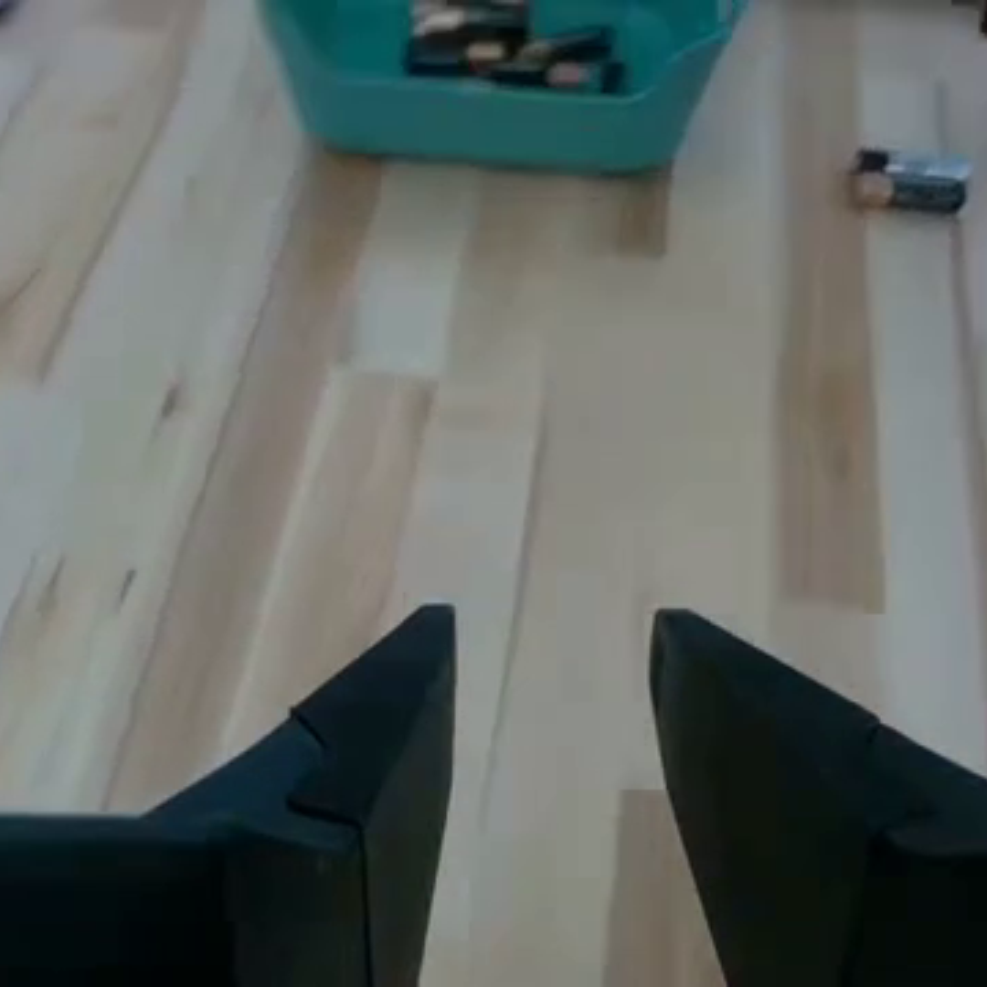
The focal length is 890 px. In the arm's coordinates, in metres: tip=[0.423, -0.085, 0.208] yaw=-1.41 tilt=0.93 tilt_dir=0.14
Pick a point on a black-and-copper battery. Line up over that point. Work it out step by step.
Black-and-copper battery: pixel (917, 182)
Spot straight below the gripper: (497, 909)
Gap right in the image ≈ 0.195 m
Gap up in the image ≈ 0.302 m
Image right, in the arm's axes = (cos(yaw), sin(yaw)) = (cos(-1.41), sin(-1.41)) = (0.160, -0.987)
Image up, in the arm's axes = (-sin(yaw), cos(yaw)) = (0.987, 0.160)
Move = gap right × image right + gap up × image up = 0.195 × (0.160, -0.987) + 0.302 × (0.987, 0.160) = (0.329, -0.144) m
Target = tip + move = (0.423, -0.085) + (0.329, -0.144) = (0.752, -0.229) m
Distance to move = √(0.329² + (-0.144)²) = 0.359 m
Lined up already (within 0.02 m)? 0.359 ≥ 0.02, so no
